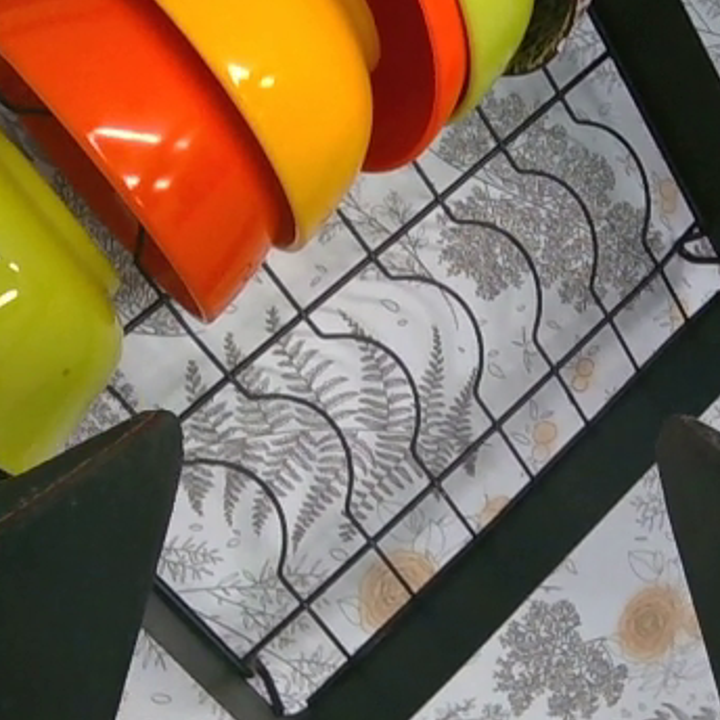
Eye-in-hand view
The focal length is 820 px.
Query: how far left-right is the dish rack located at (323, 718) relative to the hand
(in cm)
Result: left: 3.8 cm
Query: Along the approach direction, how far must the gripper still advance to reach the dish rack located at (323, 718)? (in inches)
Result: 0.2 in
